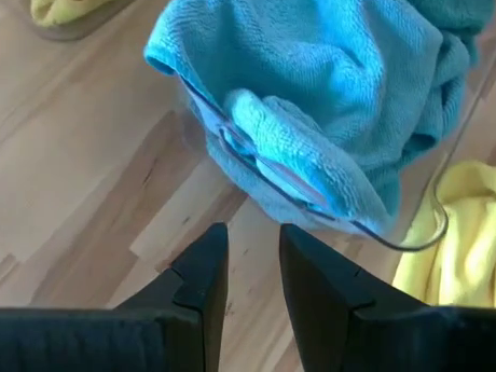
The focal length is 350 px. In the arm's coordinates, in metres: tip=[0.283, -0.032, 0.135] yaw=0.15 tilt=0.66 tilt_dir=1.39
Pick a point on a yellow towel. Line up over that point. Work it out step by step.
Yellow towel: pixel (495, 265)
Going straight down, the gripper lands at: (191, 261)
Error right in the picture: about 0.235 m
Error up in the picture: about -0.002 m
Picture right, in the arm's axes = (cos(yaw), sin(yaw)) = (cos(0.15), sin(0.15)) = (0.989, 0.149)
Picture up, in the arm's axes = (-sin(yaw), cos(yaw)) = (-0.149, 0.989)
Move = error right * picture right + error up * picture up = 0.235 * (0.989, 0.149) + (-0.002) * (-0.149, 0.989) = (0.233, 0.033) m
New position = tip + move = (0.283, -0.032) + (0.233, 0.033) = (0.516, 0.001) m
Distance to move = sqrt(0.233^2 + 0.033^2) = 0.235 m
Lined up before the move (within 0.02 m)? 0.235 >= 0.02, so no
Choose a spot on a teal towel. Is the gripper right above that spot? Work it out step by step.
Teal towel: pixel (329, 64)
Going straight down, the gripper lands at: (191, 261)
Error right in the picture: about 0.054 m
Error up in the picture: about 0.098 m
Picture right, in the arm's axes = (cos(yaw), sin(yaw)) = (cos(0.15), sin(0.15)) = (0.989, 0.149)
Picture up, in the arm's axes = (-sin(yaw), cos(yaw)) = (-0.149, 0.989)
Move = error right * picture right + error up * picture up = 0.054 * (0.989, 0.149) + 0.098 * (-0.149, 0.989) = (0.039, 0.105) m
New position = tip + move = (0.283, -0.032) + (0.039, 0.105) = (0.322, 0.073) m
Distance to move = sqrt(0.039^2 + 0.105^2) = 0.112 m
Lined up (within 0.02 m)? 0.112 >= 0.02, so no
